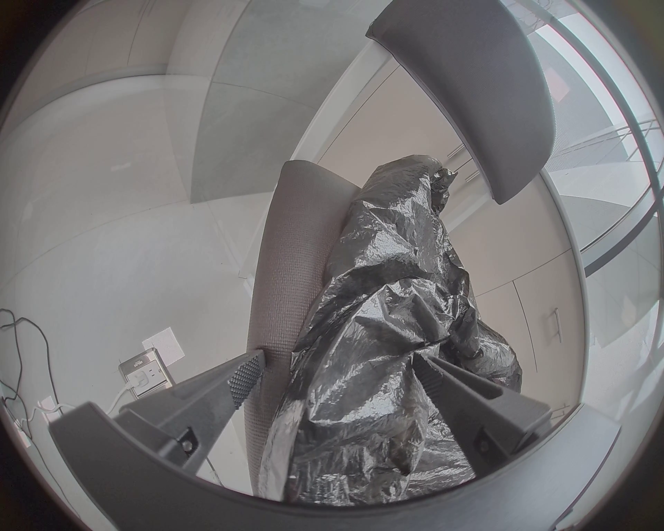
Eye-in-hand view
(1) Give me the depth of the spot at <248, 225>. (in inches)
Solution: 23.5 in
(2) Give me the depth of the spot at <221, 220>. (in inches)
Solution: 21.6 in
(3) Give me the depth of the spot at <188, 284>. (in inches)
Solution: 16.5 in
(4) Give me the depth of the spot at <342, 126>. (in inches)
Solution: 22.8 in
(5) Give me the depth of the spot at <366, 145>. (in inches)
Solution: 22.1 in
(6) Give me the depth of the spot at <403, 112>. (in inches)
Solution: 17.2 in
